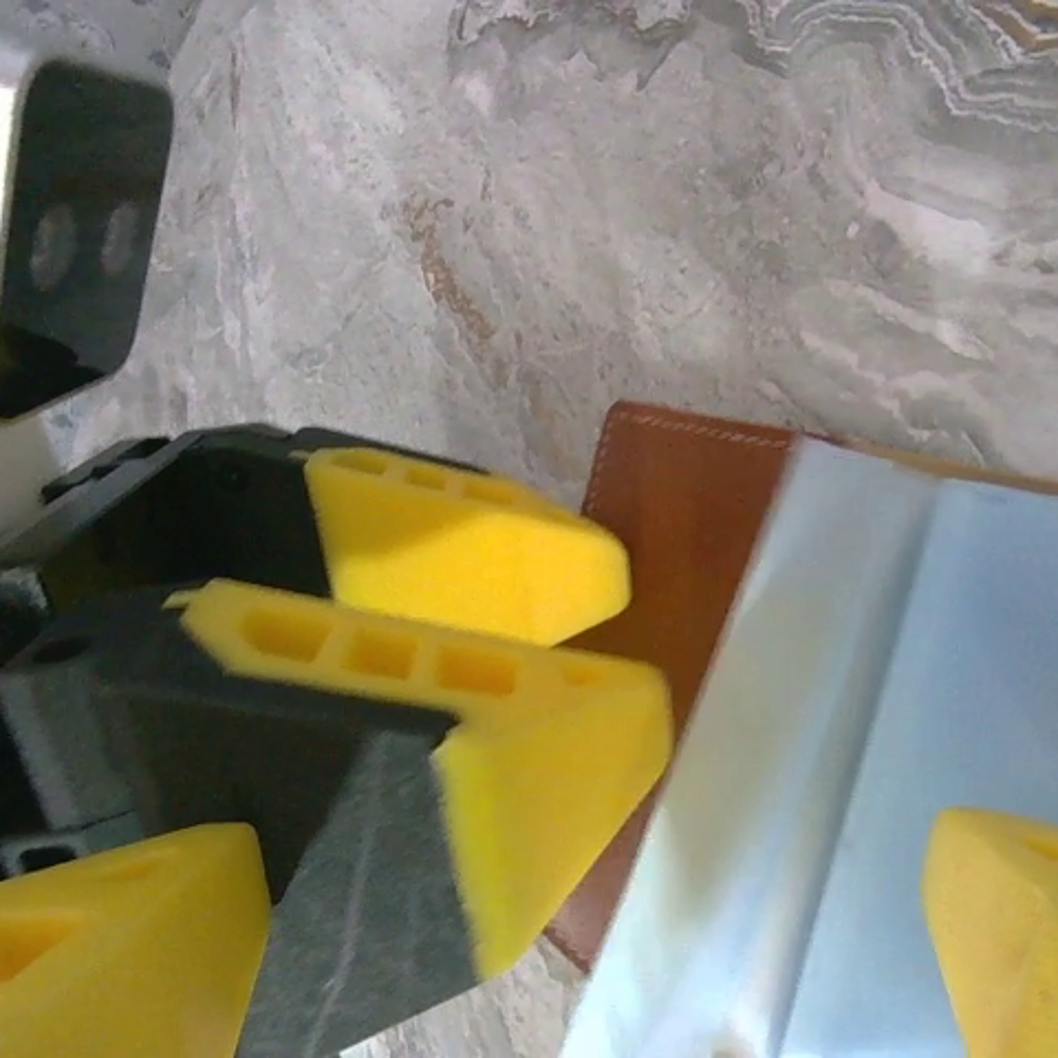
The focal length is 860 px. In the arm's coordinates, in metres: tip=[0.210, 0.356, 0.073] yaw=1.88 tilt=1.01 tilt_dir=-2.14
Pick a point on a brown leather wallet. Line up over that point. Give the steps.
Brown leather wallet: pixel (684, 483)
Going straight down, the gripper lands at: (854, 826)
Gap right in the picture ≈ -0.028 m
Gap up in the picture ≈ 0.061 m
Picture right, in the arm's axes = (cos(yaw), sin(yaw)) = (cos(1.88), sin(1.88)) = (-0.304, 0.953)
Picture up, in the arm's axes = (-sin(yaw), cos(yaw)) = (-0.953, -0.304)
Move = gap right × picture right + gap up × picture up = -0.028 × (-0.304, 0.953) + 0.061 × (-0.953, -0.304) = (-0.050, -0.045) m
Target = tip + move = (0.210, 0.356) + (-0.050, -0.045) = (0.160, 0.311) m
Distance to move = √((-0.050)² + (-0.045)²) = 0.067 m
Already lined up (within 0.02 m)? 0.067 ≥ 0.02, so no
